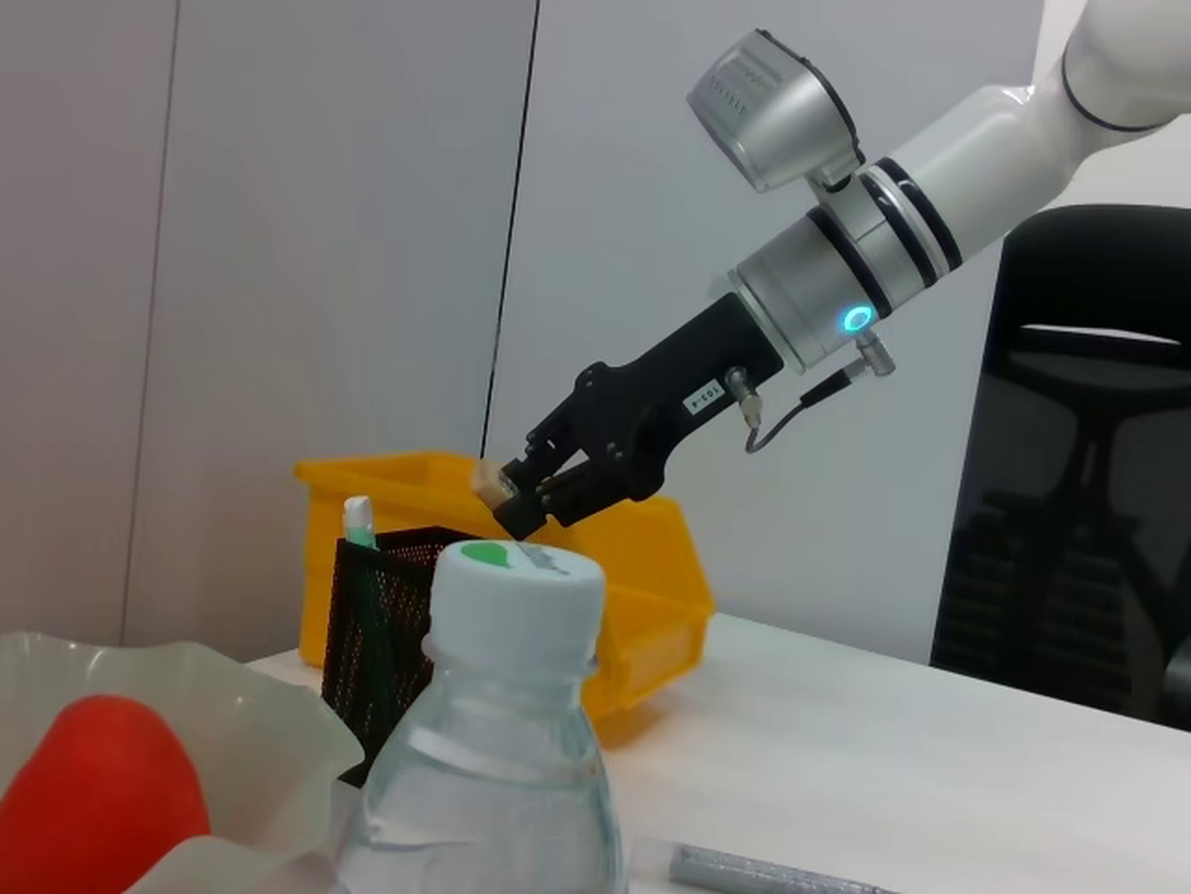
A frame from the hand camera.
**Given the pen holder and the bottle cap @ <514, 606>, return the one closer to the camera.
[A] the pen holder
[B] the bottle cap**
[B] the bottle cap

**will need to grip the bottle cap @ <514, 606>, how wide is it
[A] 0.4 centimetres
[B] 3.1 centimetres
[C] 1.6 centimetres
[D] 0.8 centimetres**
[B] 3.1 centimetres

